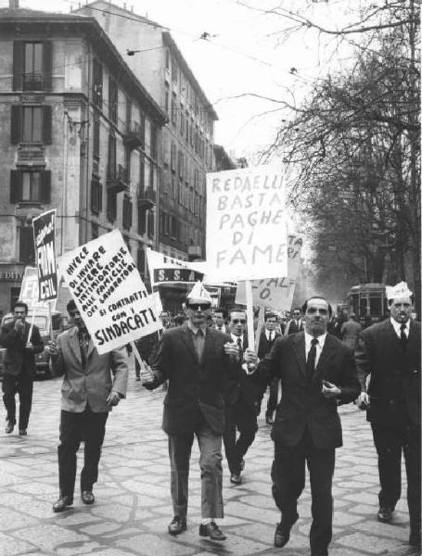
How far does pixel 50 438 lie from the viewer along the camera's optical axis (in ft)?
33.1

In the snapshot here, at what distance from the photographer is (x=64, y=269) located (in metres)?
6.72

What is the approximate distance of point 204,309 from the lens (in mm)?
5875

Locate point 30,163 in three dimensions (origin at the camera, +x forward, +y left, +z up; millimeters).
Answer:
(34062, 8044, 5095)

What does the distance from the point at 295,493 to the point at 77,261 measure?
2.81 metres

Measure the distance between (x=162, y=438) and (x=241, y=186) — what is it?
493 centimetres

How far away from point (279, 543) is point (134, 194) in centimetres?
3950

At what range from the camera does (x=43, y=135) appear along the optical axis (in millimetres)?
34094

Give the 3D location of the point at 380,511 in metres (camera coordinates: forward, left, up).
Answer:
(6.03, -1.34, -1.84)

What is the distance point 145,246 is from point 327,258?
49.3ft

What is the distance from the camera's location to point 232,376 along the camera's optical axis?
5863mm

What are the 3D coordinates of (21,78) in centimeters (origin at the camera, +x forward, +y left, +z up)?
(3444, 851, 899)

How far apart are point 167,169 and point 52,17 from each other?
62.7 feet

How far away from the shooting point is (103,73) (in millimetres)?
37406

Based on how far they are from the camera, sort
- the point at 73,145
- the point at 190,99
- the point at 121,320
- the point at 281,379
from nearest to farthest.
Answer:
the point at 281,379
the point at 121,320
the point at 73,145
the point at 190,99

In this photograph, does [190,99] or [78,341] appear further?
[190,99]

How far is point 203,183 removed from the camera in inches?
2685

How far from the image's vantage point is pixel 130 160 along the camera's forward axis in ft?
141

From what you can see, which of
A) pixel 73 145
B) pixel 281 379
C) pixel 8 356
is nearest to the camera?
pixel 281 379

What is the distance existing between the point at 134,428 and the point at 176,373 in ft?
18.3

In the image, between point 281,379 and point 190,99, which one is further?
point 190,99

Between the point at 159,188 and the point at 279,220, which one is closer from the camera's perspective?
the point at 279,220

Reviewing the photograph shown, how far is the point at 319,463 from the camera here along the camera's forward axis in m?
5.05
